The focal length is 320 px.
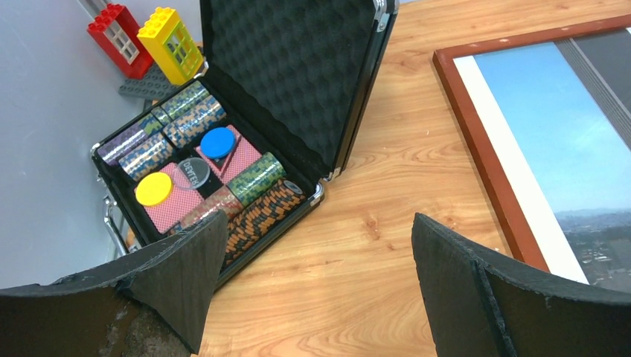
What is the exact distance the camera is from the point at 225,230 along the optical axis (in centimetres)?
14.3

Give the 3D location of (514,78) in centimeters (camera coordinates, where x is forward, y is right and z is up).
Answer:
(45.6, 27.7, 14.8)

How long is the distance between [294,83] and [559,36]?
0.415 meters

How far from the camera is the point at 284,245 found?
1.289 ft

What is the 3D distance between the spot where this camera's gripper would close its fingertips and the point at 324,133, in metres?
0.236

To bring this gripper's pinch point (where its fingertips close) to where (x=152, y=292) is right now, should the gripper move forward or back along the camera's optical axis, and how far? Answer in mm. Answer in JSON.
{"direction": "back", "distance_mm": 67}

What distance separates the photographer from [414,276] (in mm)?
356

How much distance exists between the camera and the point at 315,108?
1.207ft

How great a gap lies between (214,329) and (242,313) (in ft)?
0.113

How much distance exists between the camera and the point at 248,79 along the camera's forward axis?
45.2cm

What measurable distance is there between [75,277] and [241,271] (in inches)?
12.60

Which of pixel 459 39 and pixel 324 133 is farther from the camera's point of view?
pixel 459 39

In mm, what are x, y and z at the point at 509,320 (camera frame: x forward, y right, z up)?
(73, 43, -32)

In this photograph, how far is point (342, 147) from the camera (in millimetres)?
343

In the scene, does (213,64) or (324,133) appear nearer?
(324,133)

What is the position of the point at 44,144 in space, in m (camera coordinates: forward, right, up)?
(0.392, -0.342, 0.045)

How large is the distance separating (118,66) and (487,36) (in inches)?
24.35

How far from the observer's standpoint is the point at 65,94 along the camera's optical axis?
1.426 ft

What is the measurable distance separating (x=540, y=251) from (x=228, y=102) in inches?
17.05

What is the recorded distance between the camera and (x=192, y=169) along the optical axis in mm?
438

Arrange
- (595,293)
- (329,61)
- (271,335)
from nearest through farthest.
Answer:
(595,293)
(329,61)
(271,335)

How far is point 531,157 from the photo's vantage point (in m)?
0.395

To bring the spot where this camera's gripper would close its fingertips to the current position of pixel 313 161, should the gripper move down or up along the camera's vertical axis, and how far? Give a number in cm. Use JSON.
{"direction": "up", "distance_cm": 4.2}

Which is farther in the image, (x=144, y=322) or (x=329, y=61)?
(x=329, y=61)

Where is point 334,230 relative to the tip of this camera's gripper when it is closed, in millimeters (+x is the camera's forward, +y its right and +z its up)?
(245, 17, -43)

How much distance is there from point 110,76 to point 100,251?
0.954ft

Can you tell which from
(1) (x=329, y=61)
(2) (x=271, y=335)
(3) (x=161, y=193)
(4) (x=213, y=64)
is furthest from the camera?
(4) (x=213, y=64)
